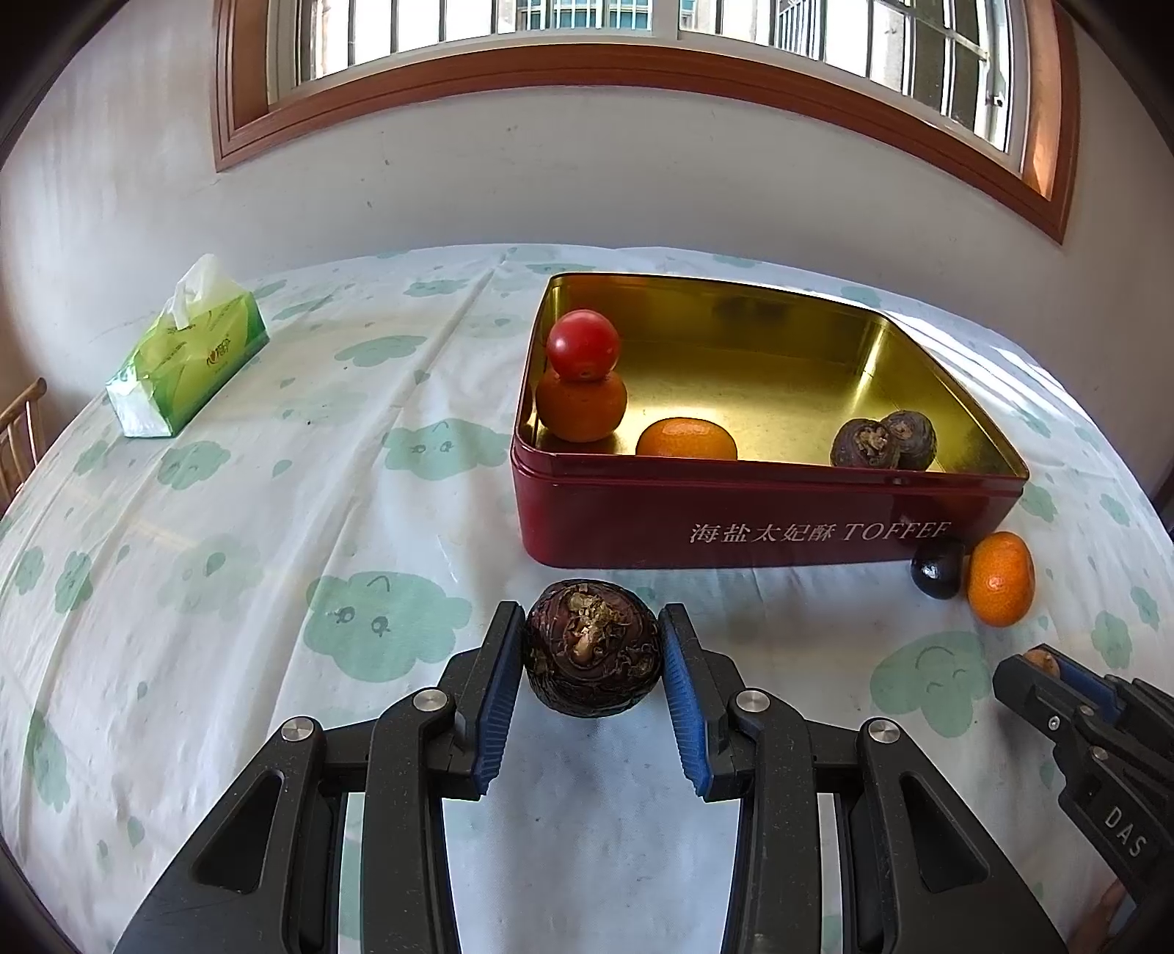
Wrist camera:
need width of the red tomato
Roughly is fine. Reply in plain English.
Maybe 3 centimeters.

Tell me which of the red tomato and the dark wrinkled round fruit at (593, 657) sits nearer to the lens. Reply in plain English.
Should be the dark wrinkled round fruit.

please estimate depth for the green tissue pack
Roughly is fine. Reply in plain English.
About 25 centimeters from the camera.

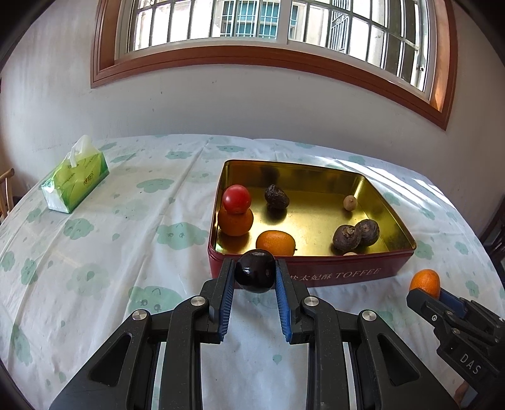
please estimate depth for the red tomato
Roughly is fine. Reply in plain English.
About 20 centimeters from the camera.

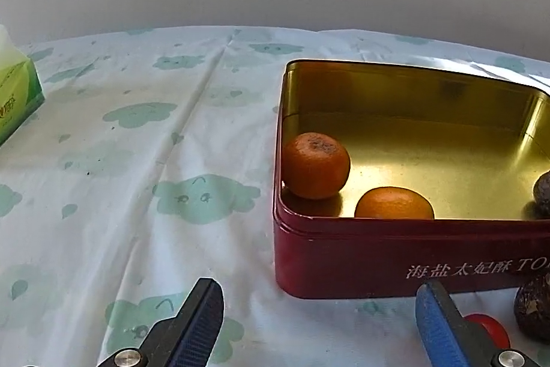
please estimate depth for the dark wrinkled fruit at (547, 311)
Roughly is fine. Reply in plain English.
About 15 centimeters from the camera.

